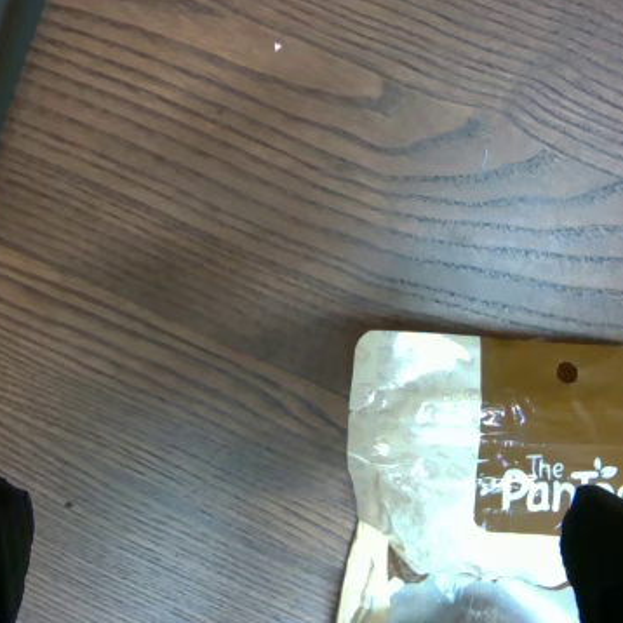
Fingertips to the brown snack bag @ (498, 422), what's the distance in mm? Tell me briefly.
117 mm.
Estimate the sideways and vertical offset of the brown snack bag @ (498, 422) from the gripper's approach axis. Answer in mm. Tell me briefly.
It's 71 mm to the right and 44 mm down.
